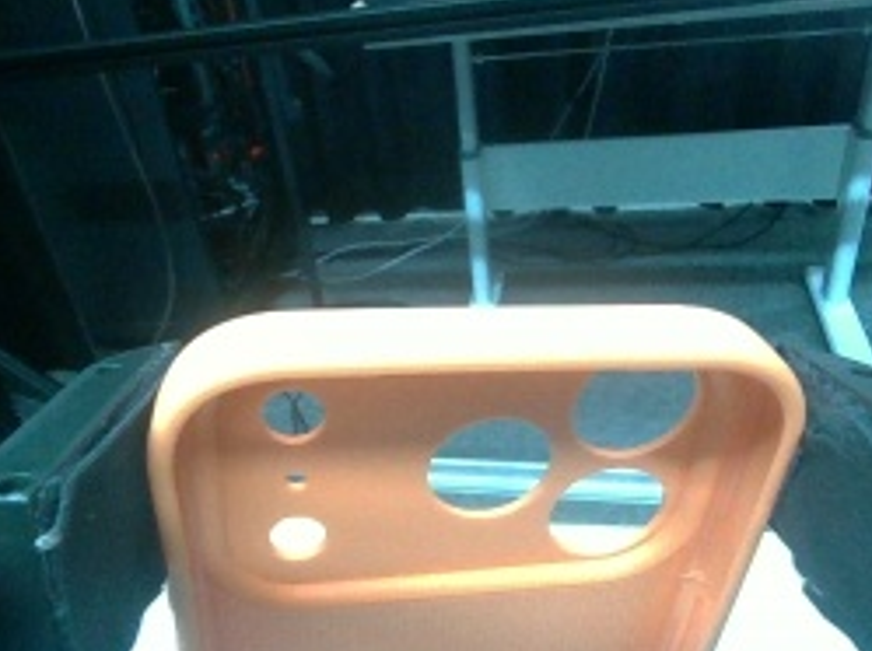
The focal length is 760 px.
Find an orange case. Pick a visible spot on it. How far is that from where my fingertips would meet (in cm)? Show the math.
Where the fingertips would meet: pixel (454, 392), depth ≈ 11.2 cm
Orange case: pixel (439, 645), depth ≈ 9.6 cm
Ahead = object depth − fingertip depth = 9.6 − 11.2 = -1.6 cm
Right of the fingertips ≈ -0.3 cm
Down from the fingertips ≈ 3.1 cm
Distance = √(ahead² + right² + down²) = √((-1.6)² + (-0.3)² + 3.1²) = 3.5 cm
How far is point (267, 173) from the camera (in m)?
1.955
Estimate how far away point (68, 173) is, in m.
1.394
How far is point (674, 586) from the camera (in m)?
0.095
